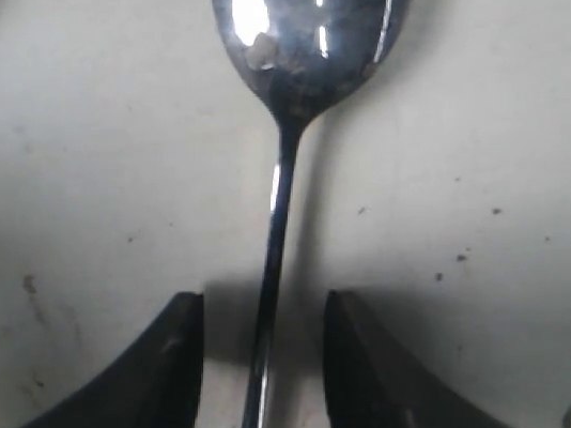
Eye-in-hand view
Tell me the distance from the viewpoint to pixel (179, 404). I'd estimate 9 centimeters.
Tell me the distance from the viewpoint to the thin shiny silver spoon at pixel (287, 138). I'd estimate 11 centimeters.
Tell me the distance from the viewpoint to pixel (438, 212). I'd estimate 12 centimeters.
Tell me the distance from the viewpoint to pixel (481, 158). I'd estimate 11 centimeters.
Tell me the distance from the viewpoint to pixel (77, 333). I'd estimate 13 centimeters.
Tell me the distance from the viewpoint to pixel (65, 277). I'd estimate 13 centimeters.
